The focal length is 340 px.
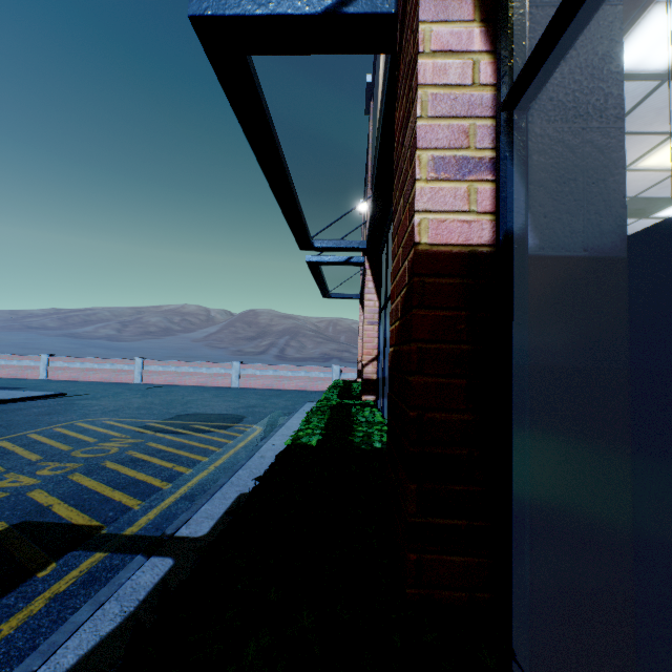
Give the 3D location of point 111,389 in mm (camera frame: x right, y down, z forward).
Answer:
(-11259, 2663, 16875)

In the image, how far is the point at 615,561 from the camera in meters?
1.06

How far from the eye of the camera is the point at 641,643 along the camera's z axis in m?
1.02

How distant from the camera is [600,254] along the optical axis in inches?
44.1

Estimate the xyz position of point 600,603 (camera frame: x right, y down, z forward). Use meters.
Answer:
(0.83, 0.83, 1.05)

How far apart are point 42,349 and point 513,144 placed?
99120 millimetres

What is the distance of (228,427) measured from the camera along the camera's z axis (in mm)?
9000

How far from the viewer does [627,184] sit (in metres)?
5.76

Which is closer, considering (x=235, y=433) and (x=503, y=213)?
(x=503, y=213)

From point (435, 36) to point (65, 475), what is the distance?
691 centimetres

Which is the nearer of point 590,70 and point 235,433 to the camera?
point 590,70

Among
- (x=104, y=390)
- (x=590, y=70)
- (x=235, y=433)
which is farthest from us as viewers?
(x=104, y=390)

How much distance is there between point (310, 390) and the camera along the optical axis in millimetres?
19906

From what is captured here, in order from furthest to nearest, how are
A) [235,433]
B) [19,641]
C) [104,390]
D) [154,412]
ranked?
[104,390] > [154,412] > [235,433] > [19,641]

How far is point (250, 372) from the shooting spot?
66.2ft

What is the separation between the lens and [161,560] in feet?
9.85

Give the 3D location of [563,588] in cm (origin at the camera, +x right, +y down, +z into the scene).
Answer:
(72, 79, 106)

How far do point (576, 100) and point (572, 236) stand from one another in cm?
48

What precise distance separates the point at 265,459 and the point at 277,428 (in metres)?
2.54

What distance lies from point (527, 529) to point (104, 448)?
7869 mm

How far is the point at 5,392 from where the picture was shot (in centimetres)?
1347

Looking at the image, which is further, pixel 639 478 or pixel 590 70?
pixel 590 70

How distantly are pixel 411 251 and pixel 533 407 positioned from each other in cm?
67
